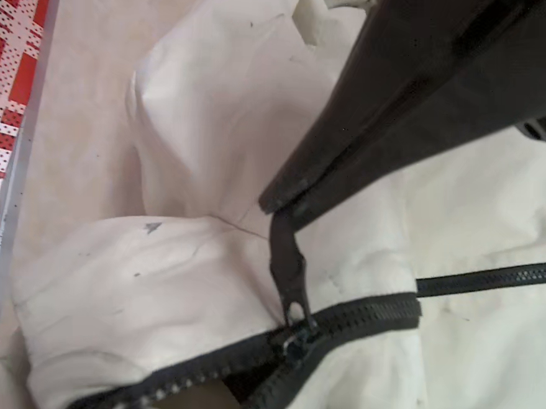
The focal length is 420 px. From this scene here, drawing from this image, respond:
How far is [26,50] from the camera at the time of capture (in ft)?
1.854

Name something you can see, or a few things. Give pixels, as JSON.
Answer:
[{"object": "slider", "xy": [295, 341]}]

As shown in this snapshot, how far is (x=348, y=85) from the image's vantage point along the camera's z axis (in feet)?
0.317

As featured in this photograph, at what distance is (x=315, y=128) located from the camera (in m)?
0.105

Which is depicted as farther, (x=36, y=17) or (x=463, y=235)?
(x=36, y=17)

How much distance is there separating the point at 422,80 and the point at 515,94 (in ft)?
0.060

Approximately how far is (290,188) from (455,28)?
0.169 ft

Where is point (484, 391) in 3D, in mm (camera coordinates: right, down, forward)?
(134, 111, 262)

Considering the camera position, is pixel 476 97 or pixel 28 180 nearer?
pixel 476 97

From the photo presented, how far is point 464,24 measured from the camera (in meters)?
0.082

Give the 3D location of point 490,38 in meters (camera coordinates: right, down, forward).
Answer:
(0.043, -0.030, 0.082)

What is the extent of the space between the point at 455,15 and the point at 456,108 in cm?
1.7

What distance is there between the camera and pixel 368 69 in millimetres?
93

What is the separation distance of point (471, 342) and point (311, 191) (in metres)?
0.218

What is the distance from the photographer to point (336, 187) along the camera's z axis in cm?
10.9

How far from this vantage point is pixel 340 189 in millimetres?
110

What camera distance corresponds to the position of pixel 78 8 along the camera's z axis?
1.786 ft

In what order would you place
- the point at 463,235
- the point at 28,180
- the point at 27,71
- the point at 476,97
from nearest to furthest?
the point at 476,97 → the point at 463,235 → the point at 28,180 → the point at 27,71
